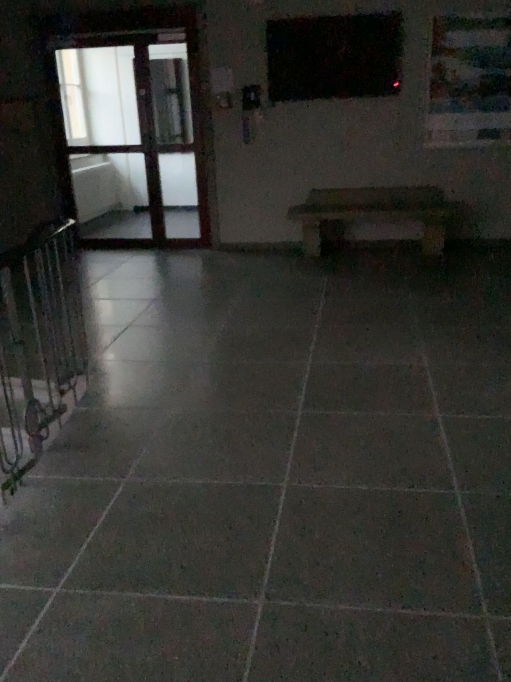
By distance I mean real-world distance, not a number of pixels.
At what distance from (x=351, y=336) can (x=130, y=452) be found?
1.84m

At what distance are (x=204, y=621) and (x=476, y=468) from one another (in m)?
1.34

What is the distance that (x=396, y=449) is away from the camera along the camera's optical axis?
2892mm

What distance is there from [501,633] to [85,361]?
2.93 metres

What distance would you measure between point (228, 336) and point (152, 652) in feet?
8.82

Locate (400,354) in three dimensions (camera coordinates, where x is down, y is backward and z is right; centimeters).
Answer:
(8, -395, 87)

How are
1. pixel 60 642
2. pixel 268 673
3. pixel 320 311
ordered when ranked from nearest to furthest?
pixel 268 673
pixel 60 642
pixel 320 311

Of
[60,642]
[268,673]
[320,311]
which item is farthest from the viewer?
[320,311]

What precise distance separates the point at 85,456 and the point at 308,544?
3.94ft

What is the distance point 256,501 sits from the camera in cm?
259

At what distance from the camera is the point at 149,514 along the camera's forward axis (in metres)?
2.55

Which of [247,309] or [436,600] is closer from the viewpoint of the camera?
[436,600]

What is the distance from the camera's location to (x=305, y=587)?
211cm

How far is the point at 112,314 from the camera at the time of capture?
4.98 m

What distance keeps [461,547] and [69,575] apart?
4.43 ft

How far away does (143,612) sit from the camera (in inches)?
80.8

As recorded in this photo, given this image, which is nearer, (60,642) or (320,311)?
(60,642)

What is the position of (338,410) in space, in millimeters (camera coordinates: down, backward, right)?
(349, -3304, 422)

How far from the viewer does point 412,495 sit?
2557mm

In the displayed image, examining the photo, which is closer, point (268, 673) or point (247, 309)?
point (268, 673)

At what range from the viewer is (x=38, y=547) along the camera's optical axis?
2.38m

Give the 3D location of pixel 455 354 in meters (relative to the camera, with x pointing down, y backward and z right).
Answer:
(0.08, -3.89, 1.19)

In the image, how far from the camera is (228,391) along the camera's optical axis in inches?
142
